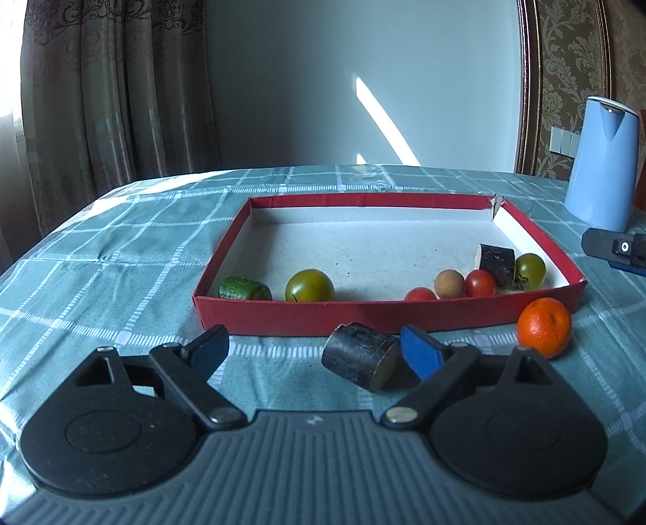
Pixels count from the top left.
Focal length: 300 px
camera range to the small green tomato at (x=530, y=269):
0.210 meters.
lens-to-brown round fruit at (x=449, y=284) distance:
0.210 meters.
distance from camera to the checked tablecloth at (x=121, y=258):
0.297 meters.
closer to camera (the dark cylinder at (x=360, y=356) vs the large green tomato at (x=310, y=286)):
The dark cylinder.
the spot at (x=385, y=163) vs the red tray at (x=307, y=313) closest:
The red tray at (x=307, y=313).
